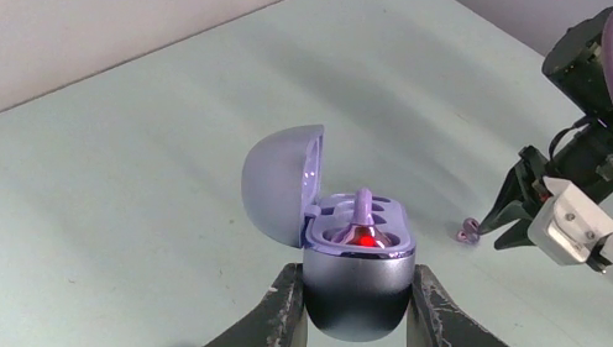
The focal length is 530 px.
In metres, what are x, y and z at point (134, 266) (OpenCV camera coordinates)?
(-0.149, 0.082, 0.480)

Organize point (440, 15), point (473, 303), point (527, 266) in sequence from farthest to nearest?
1. point (440, 15)
2. point (527, 266)
3. point (473, 303)

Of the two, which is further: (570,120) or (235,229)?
(570,120)

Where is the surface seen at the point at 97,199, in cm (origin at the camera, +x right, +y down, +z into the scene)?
(-19.4, 2.5, 52.2)

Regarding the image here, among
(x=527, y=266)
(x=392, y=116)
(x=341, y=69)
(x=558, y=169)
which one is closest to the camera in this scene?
(x=558, y=169)

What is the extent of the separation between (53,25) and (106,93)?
82 mm

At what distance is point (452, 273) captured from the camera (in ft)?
1.709

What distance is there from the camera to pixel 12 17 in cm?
53.9

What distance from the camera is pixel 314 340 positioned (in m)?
0.455

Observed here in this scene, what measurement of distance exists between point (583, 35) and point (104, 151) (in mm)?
454

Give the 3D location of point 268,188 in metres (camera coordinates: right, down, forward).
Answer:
(-0.008, 0.004, 0.122)

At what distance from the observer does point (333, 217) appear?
0.126m

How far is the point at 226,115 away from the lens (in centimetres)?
62.2

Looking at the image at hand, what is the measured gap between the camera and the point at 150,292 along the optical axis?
1.530 ft

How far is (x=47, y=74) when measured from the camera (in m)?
0.600

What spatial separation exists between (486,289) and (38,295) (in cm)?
40.2

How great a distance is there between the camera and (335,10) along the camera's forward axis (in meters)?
0.804

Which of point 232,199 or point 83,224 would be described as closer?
point 83,224

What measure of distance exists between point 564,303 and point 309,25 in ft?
1.637

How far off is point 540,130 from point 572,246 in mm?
379

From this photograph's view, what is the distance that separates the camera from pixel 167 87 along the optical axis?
63.8cm

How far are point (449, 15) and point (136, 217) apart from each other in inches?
23.43

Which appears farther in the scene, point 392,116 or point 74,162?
point 392,116
